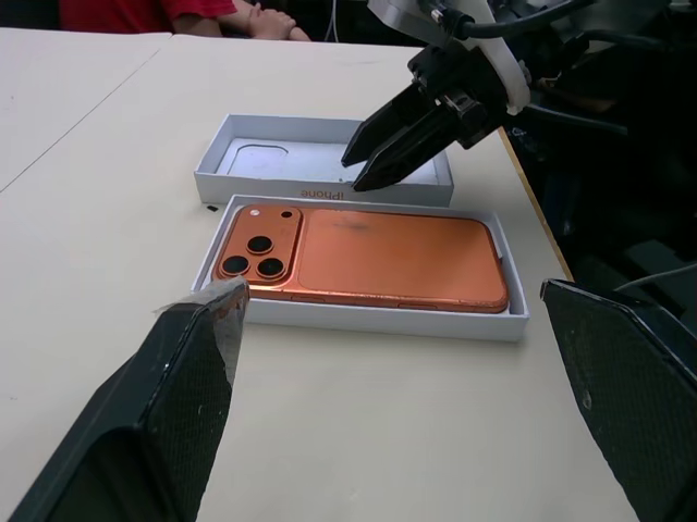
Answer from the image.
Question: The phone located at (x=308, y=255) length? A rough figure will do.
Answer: It measures roughly 16 cm.

